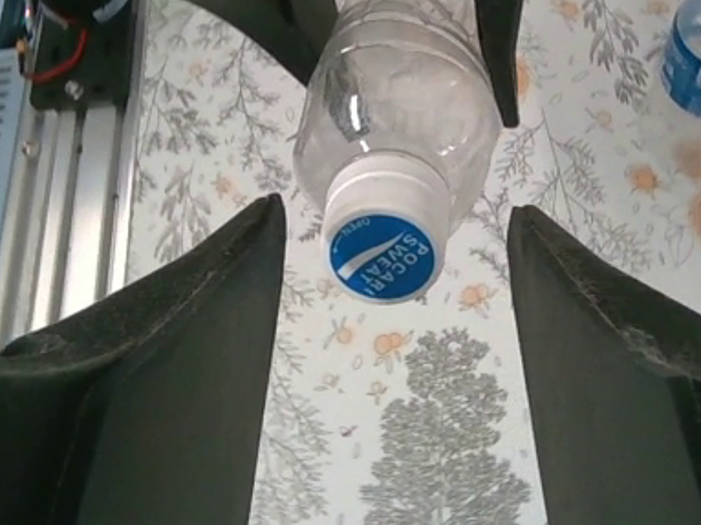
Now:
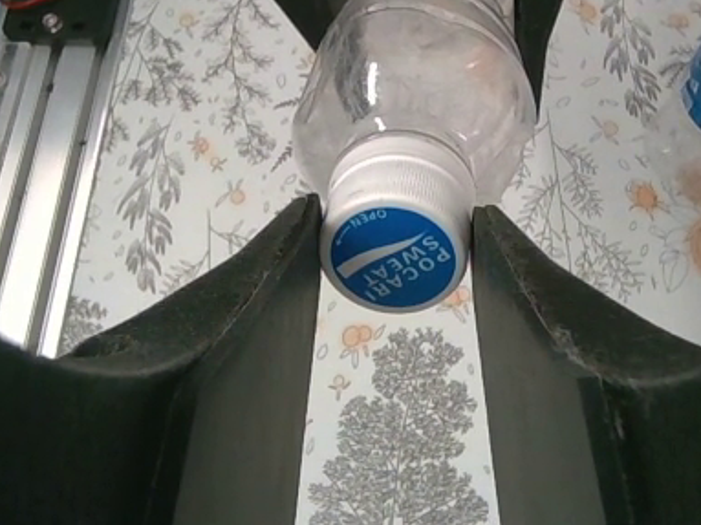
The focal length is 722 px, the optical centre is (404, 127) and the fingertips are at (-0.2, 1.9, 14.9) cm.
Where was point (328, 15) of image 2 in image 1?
[314, 57]
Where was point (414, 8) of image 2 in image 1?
[381, 44]
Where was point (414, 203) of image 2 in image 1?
[391, 209]
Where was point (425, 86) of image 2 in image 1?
[397, 110]
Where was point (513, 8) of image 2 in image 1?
[477, 28]
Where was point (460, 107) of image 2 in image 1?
[430, 123]
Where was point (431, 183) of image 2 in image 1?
[405, 191]
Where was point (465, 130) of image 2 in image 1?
[438, 143]
